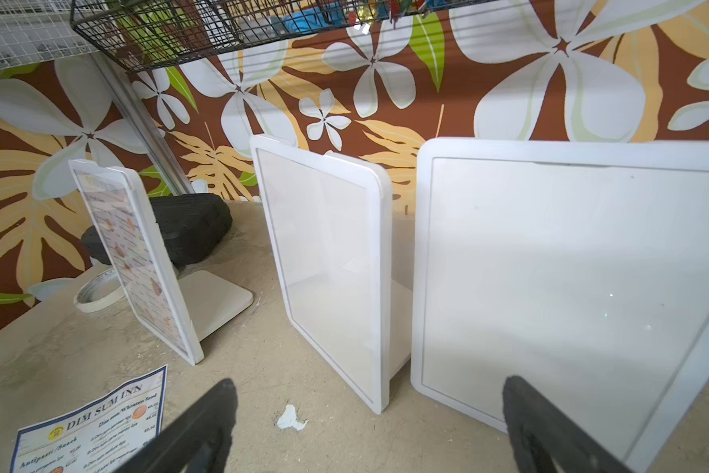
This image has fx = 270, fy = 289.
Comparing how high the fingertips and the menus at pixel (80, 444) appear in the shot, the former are higher.
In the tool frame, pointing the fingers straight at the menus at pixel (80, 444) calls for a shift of 30.6 centimetres to the left and 22.0 centimetres down.
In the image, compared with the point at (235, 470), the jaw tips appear higher.
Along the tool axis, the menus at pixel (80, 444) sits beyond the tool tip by 9.9 centimetres.
